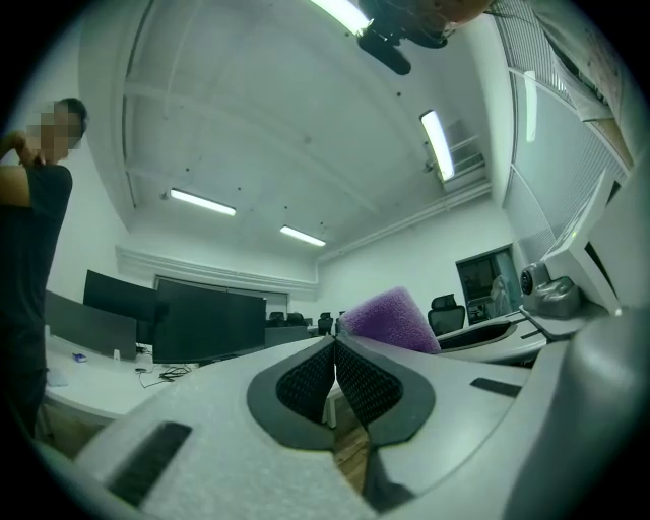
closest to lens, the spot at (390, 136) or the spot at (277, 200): The spot at (390, 136)
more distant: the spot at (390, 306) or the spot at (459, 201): The spot at (459, 201)
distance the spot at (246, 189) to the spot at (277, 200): 2.3 feet
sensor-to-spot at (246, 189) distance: 8.9 feet
